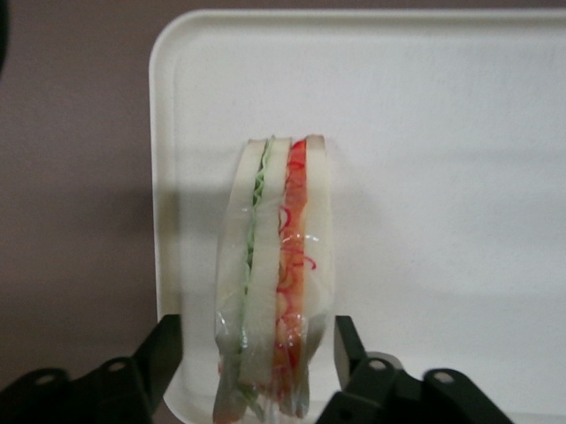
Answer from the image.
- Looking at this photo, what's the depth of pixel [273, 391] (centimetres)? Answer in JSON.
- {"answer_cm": 12.6}
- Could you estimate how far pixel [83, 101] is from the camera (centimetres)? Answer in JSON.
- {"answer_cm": 21.5}
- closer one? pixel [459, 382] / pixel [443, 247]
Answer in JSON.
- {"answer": "pixel [459, 382]"}
